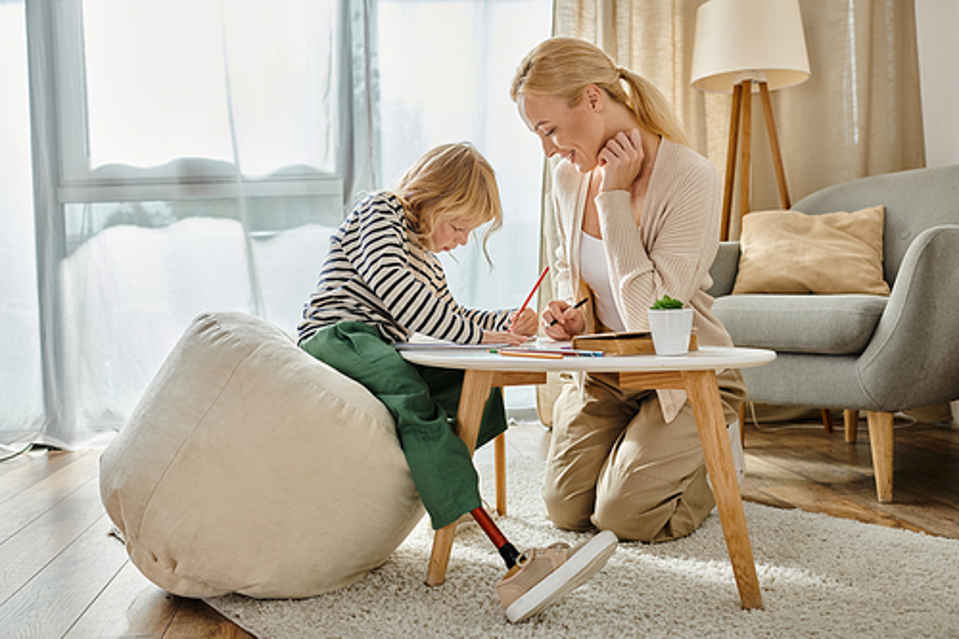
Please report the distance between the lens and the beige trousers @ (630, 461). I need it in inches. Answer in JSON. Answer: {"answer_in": 86}
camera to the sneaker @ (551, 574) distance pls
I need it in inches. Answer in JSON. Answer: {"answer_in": 69}
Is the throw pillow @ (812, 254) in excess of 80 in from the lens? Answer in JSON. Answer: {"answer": true}
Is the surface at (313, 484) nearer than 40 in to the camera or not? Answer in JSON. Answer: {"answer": false}
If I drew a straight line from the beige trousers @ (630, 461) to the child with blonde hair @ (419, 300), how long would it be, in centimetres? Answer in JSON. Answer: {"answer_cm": 56}
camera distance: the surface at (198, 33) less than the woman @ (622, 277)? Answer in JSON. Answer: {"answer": false}
